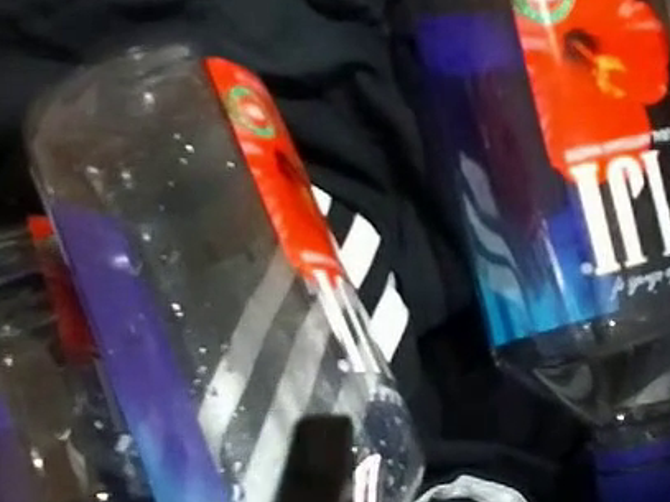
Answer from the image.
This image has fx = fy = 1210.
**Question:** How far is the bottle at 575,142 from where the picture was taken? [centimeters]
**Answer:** 32.0cm

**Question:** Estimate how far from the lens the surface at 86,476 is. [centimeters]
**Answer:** 32.7cm

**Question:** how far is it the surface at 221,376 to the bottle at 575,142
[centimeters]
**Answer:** 11.1cm

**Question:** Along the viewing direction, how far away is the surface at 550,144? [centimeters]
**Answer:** 32.0cm

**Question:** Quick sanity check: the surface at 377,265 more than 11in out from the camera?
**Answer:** yep

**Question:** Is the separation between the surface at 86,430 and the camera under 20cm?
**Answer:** nope

